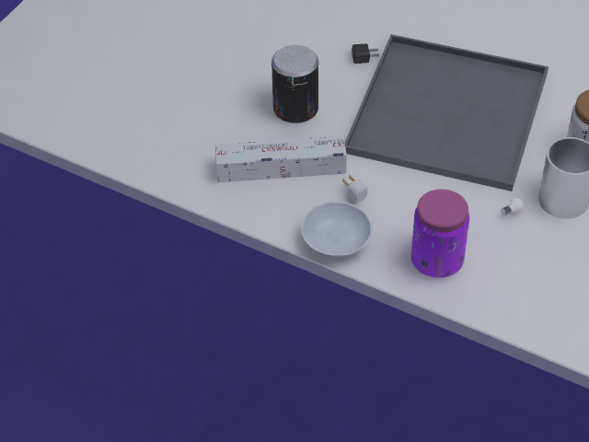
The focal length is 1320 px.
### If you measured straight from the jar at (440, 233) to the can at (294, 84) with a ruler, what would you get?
Approx. 0.38 m.

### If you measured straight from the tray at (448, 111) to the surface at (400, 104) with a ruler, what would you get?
Approx. 0.08 m.

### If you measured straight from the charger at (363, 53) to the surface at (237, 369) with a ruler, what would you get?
Approx. 0.90 m.

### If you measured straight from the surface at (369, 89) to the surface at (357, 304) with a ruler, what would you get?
Approx. 0.89 m.

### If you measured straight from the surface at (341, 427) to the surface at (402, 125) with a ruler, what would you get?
Approx. 0.85 m.

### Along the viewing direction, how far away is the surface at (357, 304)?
Approx. 2.96 m.

